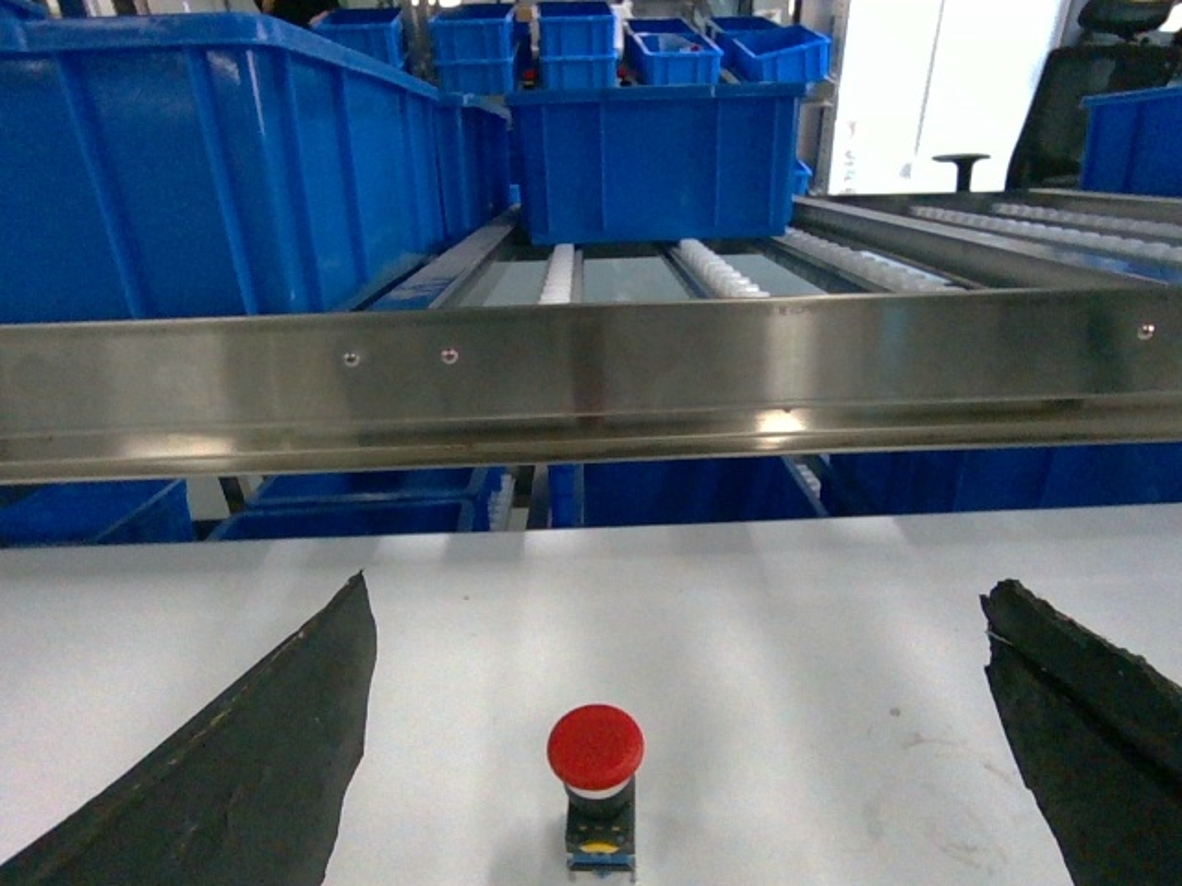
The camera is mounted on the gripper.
The real-world width of the red cap located at <597, 742> is close to 0.037 metres.
In the real scene, the deep blue bin located at <621, 165> and the red cap located at <597, 742> are separated by 0.722 metres, point to point.
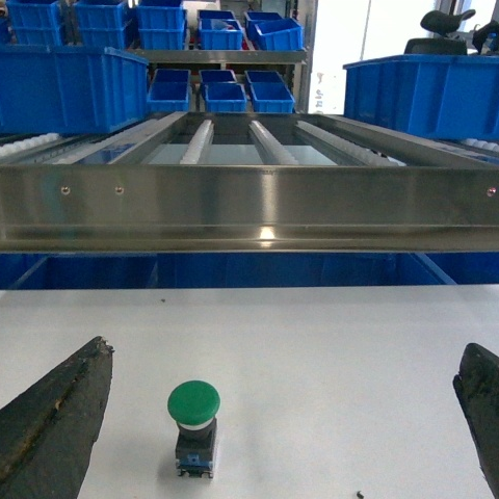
The real-world width of the round green button located at <192, 404> is close to 0.037 metres.
In the real scene, the round green button located at <192, 404> and the deep blue bin located at <412, 94> are separated by 0.850 metres, point to point.
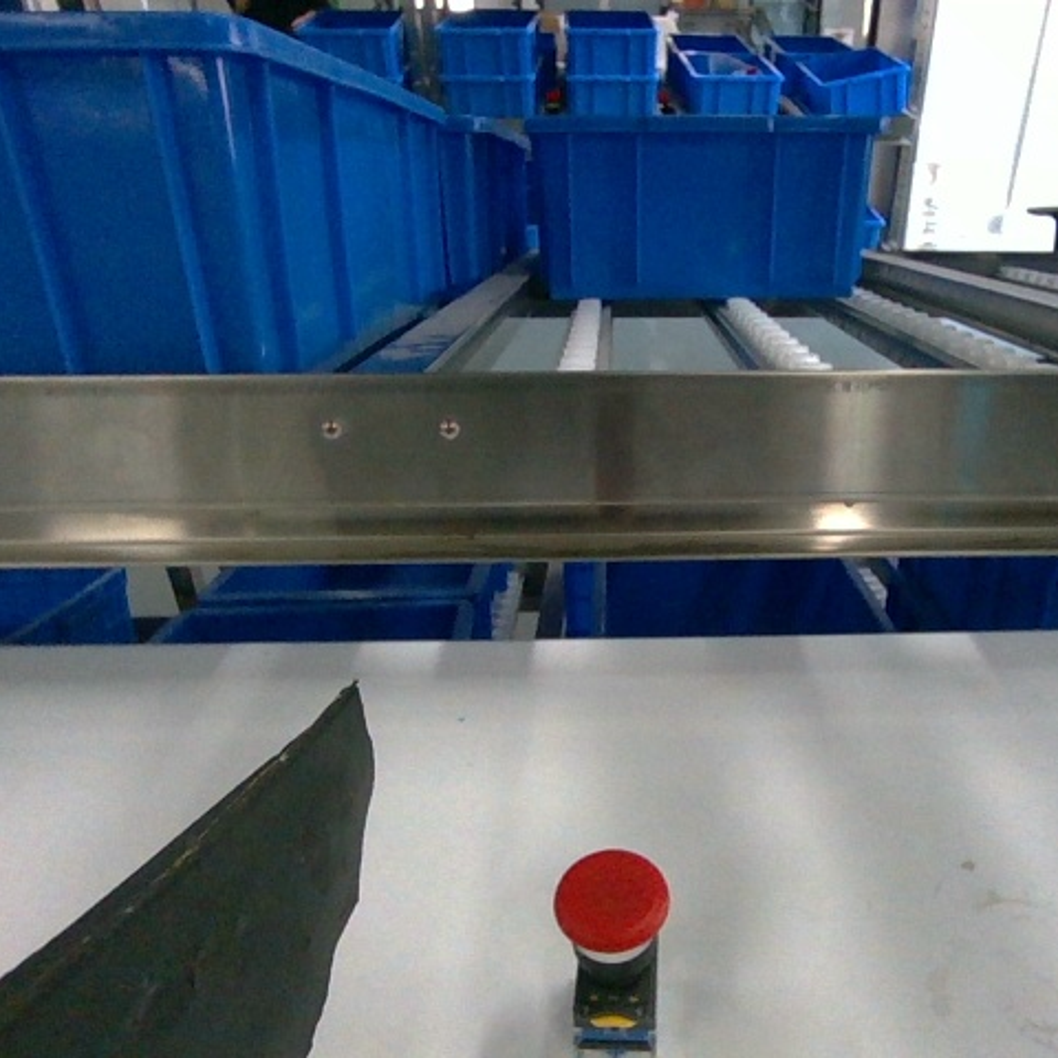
In the real scene, the deep blue bin located at <170, 192> and the red cap located at <611, 898> are separated by 0.349 metres, point to point.
